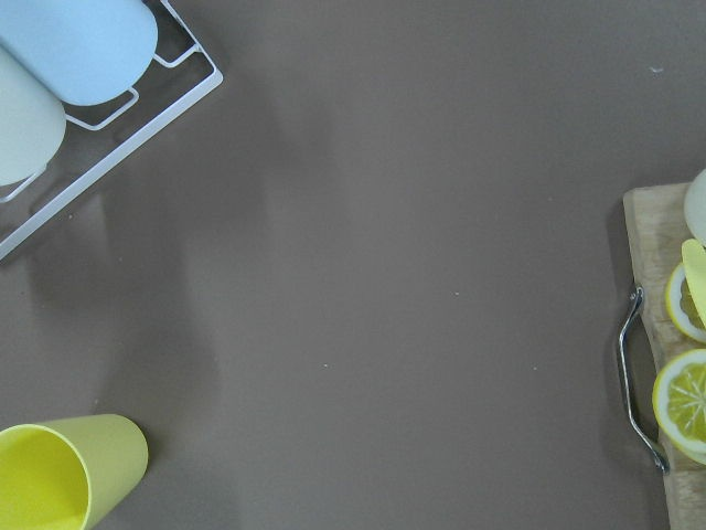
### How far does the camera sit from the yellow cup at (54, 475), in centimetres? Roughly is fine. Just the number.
34

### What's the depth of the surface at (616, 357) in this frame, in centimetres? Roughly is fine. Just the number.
33

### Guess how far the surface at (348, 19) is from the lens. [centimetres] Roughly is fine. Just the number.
37

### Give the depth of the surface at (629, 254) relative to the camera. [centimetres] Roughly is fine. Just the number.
33

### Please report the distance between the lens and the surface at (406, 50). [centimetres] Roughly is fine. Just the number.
36

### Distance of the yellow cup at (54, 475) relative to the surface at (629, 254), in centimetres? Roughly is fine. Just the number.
41

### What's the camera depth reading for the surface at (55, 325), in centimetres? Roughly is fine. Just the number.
38

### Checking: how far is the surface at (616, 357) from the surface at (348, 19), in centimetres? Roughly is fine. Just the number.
30

